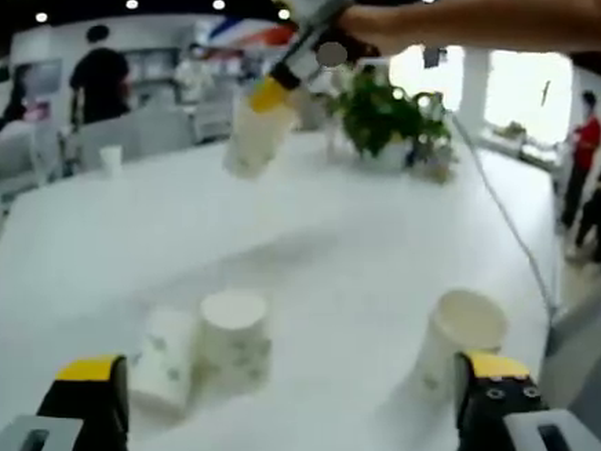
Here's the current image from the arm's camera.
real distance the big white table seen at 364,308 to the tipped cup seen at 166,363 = 23.9 centimeters
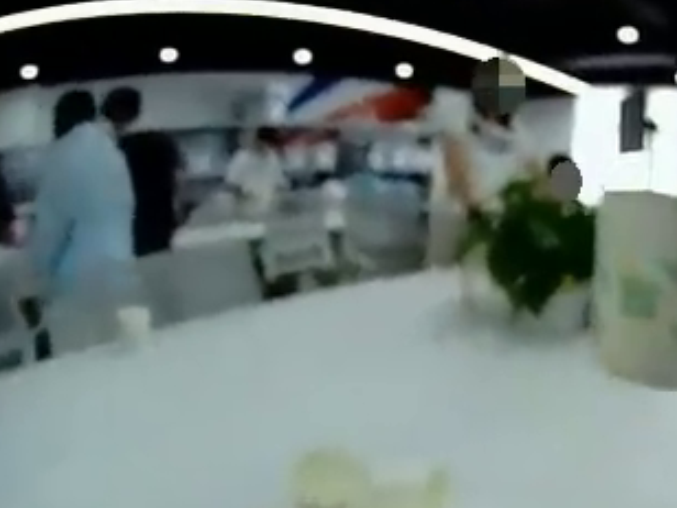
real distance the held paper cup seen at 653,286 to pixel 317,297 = 111.9 centimeters
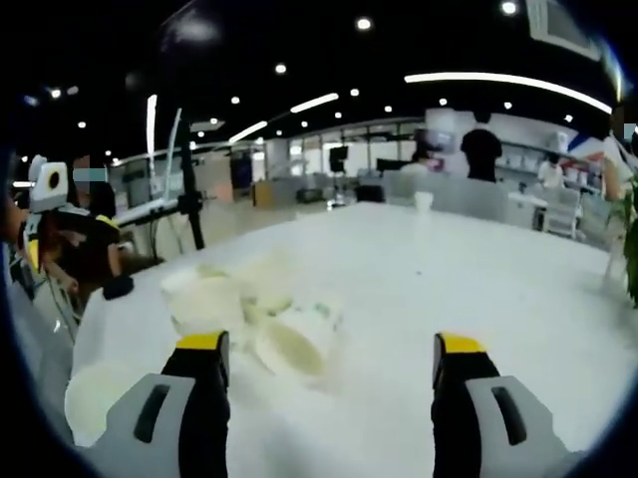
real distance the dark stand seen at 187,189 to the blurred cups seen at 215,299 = 57.0 centimeters
